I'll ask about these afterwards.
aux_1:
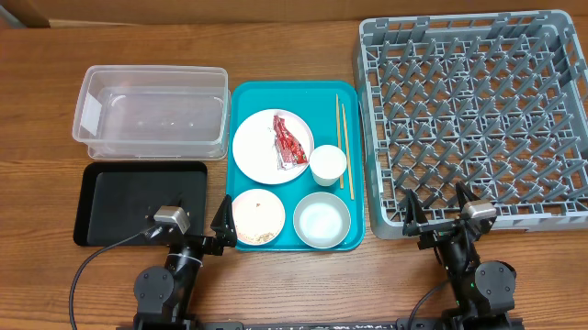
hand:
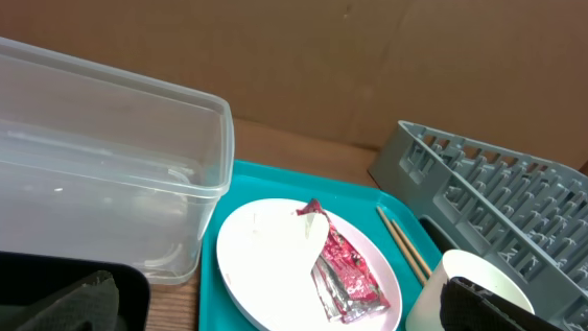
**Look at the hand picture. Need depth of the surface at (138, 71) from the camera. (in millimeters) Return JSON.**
{"value_mm": 542}

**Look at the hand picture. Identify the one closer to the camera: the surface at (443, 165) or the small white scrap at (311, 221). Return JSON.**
{"value": "small white scrap at (311, 221)"}

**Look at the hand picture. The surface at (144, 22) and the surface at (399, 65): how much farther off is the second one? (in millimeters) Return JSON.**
{"value_mm": 121}

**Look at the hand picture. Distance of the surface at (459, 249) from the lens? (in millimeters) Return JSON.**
{"value_mm": 423}

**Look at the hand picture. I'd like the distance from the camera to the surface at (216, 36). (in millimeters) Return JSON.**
{"value_mm": 537}

